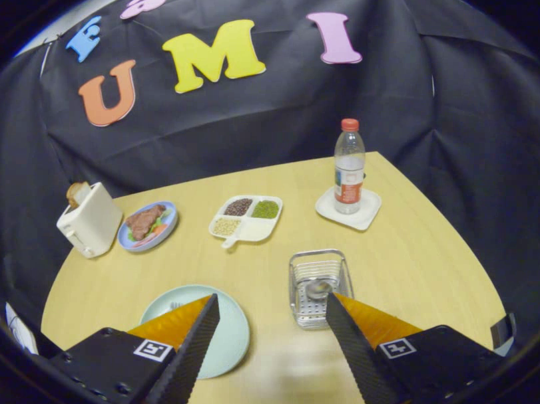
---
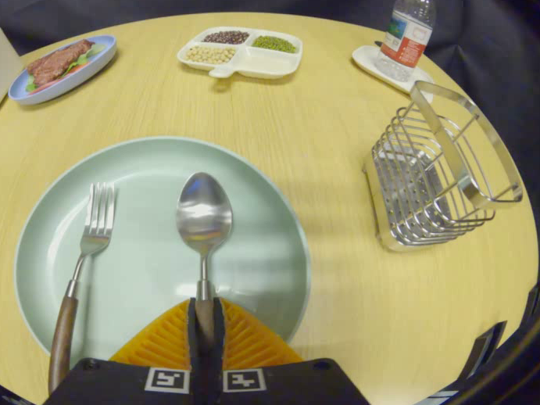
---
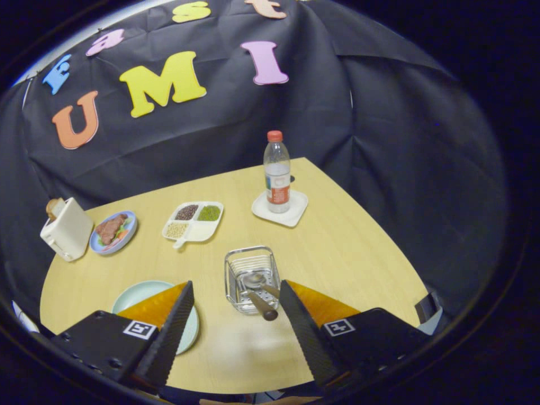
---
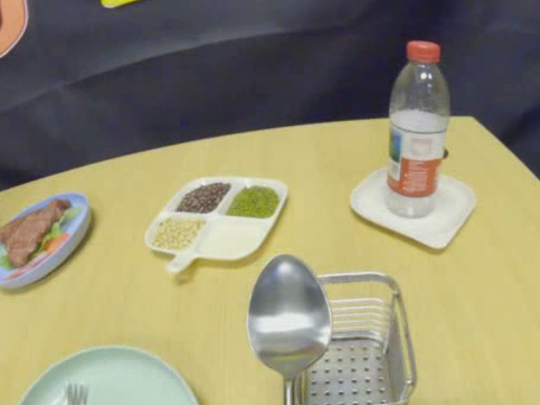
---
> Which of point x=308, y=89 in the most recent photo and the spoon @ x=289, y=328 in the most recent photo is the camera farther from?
Point x=308, y=89 in the most recent photo
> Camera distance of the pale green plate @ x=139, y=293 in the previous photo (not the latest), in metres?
0.242 m
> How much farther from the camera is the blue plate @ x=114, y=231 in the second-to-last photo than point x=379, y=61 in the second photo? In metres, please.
0.101 m
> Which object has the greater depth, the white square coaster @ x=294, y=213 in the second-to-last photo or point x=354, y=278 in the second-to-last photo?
The white square coaster @ x=294, y=213 in the second-to-last photo
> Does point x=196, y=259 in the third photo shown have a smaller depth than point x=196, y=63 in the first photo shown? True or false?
True
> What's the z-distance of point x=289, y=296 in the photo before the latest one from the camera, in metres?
0.121 m
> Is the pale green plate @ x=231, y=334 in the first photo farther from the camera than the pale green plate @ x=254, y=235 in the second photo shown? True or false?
True
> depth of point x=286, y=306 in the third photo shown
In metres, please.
0.121 m
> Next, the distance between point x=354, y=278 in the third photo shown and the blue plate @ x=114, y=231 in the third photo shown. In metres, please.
0.634 m
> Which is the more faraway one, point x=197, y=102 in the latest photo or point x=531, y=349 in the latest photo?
Point x=197, y=102 in the latest photo
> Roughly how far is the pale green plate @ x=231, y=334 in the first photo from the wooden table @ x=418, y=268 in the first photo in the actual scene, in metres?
0.315 m
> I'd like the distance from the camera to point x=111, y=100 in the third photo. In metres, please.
0.409 m
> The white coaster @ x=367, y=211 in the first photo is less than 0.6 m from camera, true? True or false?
True
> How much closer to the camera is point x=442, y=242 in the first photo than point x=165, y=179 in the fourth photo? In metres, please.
0.307 m
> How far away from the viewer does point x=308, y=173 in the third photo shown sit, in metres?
0.601 m
